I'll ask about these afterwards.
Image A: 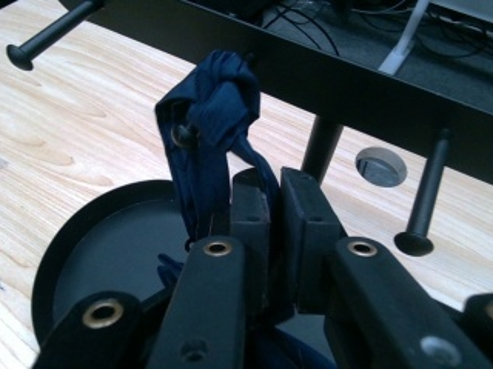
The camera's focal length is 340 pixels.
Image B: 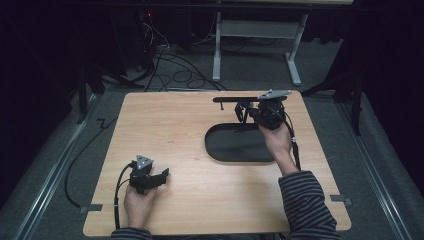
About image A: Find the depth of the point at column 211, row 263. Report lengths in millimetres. 66 millimeters
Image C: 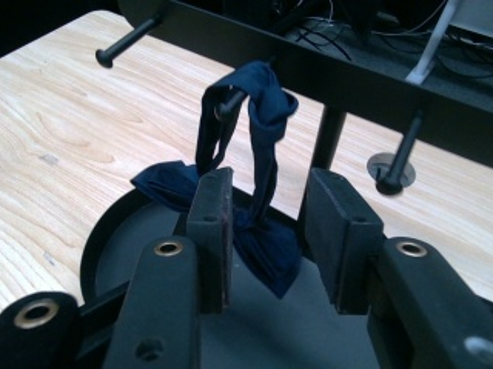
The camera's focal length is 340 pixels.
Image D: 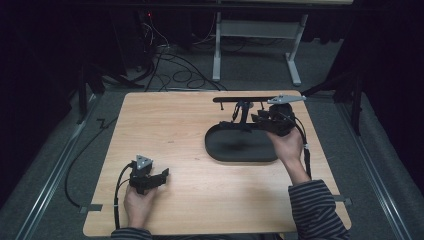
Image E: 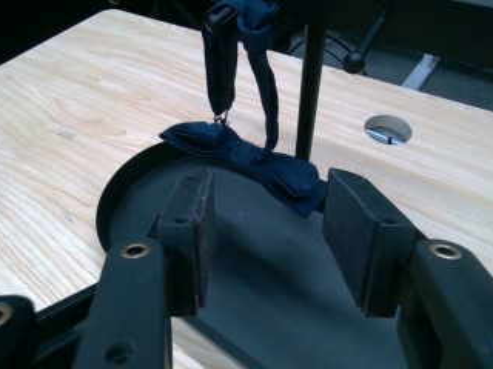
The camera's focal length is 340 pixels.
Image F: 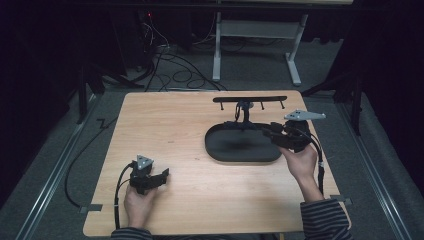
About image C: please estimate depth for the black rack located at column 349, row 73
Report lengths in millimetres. 136 millimeters
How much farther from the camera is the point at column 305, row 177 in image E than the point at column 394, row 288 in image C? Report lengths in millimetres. 160 millimeters
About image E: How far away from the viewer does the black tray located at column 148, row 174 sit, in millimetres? 340 millimeters
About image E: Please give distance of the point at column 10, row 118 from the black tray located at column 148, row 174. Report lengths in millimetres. 231 millimeters
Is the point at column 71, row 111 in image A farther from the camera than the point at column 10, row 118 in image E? no
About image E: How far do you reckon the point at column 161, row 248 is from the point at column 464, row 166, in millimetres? 346 millimeters
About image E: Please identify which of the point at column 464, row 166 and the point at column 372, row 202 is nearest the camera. the point at column 372, row 202
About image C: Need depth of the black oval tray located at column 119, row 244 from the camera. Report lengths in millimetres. 296 millimeters
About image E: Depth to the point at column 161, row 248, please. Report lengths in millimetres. 71 millimeters
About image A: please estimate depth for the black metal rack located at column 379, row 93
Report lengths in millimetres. 101 millimeters
